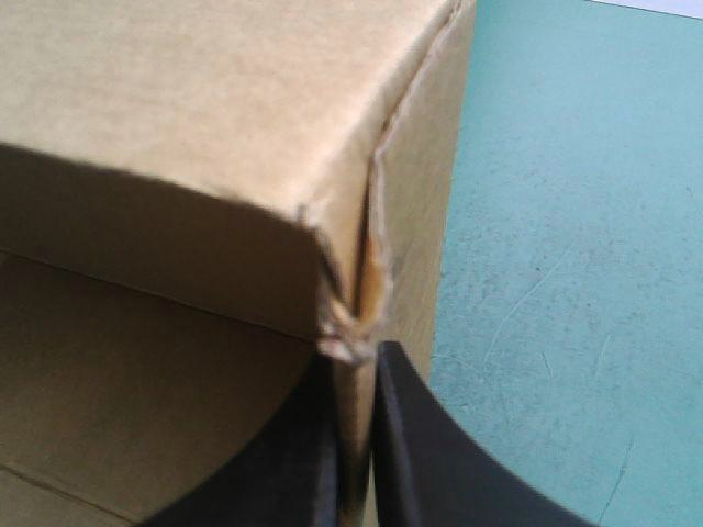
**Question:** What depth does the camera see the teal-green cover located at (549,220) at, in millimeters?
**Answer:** 328 mm

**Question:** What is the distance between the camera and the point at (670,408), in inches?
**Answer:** 10.0 in

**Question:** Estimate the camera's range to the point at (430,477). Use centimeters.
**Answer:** 7.0 cm

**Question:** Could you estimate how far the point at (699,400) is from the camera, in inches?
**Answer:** 10.1 in

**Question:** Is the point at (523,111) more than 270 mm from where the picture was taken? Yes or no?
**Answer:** Yes

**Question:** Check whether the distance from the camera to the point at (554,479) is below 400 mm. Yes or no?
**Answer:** Yes

